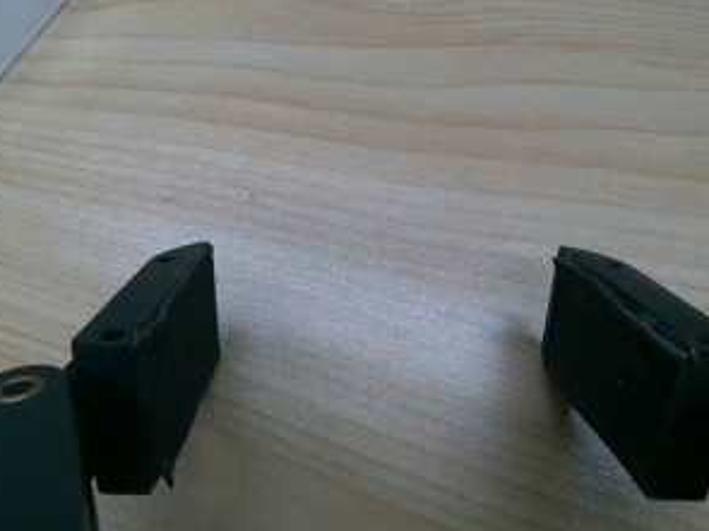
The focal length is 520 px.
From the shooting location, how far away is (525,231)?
12.1 centimetres

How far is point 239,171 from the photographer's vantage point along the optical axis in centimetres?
12.7

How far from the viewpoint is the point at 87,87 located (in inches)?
5.44

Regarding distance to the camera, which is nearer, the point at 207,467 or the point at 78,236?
the point at 207,467

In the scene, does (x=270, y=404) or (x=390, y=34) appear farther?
(x=390, y=34)

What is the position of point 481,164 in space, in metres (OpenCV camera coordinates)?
(0.031, -0.025, 0.130)

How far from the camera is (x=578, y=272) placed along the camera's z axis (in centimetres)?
8.2

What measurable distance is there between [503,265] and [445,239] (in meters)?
0.014

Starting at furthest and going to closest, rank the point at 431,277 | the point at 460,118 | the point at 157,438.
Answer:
the point at 460,118, the point at 431,277, the point at 157,438

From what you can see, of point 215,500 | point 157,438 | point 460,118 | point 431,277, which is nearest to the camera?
point 157,438

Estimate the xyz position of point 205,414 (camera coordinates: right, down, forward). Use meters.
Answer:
(-0.029, 0.029, 0.099)

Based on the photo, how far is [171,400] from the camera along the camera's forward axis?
7.4cm

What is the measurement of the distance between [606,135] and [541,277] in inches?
1.88

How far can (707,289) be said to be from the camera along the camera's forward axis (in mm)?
116

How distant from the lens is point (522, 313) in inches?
4.39

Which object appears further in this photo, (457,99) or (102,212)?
(457,99)

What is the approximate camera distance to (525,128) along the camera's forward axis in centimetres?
13.6

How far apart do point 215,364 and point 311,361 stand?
1.9 cm

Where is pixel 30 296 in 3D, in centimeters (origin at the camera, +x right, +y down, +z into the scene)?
(-6.9, 0.7, 10.9)

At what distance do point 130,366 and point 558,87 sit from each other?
0.428ft

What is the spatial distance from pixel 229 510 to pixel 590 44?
15.3cm

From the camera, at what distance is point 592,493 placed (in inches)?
3.76

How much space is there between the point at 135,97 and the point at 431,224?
0.085m
